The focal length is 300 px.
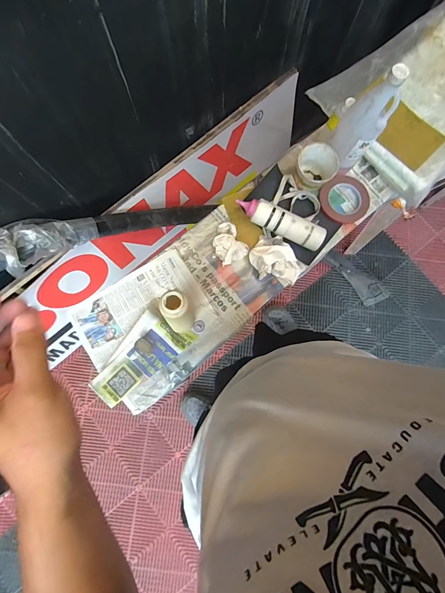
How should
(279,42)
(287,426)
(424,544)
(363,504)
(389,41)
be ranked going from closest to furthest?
(424,544), (363,504), (287,426), (389,41), (279,42)

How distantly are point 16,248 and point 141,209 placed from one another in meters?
0.383

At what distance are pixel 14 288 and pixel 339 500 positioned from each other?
1.001 m

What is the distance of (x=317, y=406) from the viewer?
0.935 feet

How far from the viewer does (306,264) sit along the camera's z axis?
709mm

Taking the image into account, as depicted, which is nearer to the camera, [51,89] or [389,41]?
[51,89]

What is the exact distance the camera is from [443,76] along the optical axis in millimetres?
780

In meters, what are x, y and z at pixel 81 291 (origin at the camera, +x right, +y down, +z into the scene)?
(-0.518, -0.020, 1.097)

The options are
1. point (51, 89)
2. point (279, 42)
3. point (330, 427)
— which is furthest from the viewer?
point (279, 42)

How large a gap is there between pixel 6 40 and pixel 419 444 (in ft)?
2.507

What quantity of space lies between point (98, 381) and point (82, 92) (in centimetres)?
61.6

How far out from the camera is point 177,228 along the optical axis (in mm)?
1177

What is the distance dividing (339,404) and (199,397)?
1.097 meters

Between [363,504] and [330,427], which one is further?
[330,427]

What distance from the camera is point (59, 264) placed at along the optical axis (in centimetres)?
93.5

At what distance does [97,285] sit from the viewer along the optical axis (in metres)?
1.127

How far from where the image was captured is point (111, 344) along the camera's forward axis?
0.669 m

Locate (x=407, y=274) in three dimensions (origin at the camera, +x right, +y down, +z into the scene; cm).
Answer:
(89.8, -11.2, 146.7)

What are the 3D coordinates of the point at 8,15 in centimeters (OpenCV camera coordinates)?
(-34.0, -44.6, 45.9)

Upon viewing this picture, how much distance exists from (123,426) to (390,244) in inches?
59.37

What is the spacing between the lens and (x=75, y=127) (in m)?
0.683

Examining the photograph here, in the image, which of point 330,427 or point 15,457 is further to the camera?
point 330,427

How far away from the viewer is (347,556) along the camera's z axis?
0.187 metres
